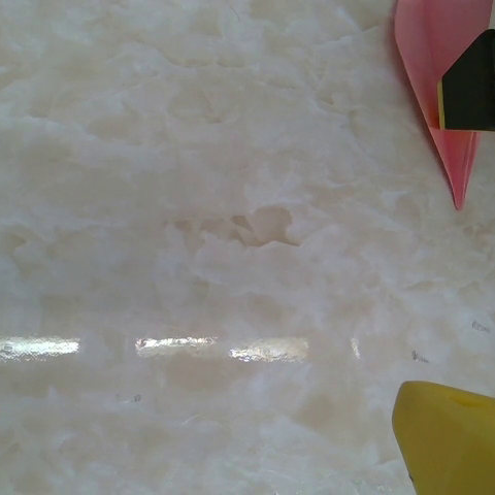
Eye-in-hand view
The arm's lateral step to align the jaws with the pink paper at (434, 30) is 7.4 in to the right.
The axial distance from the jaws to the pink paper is 11.3 in.
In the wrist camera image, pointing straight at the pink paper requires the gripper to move up.
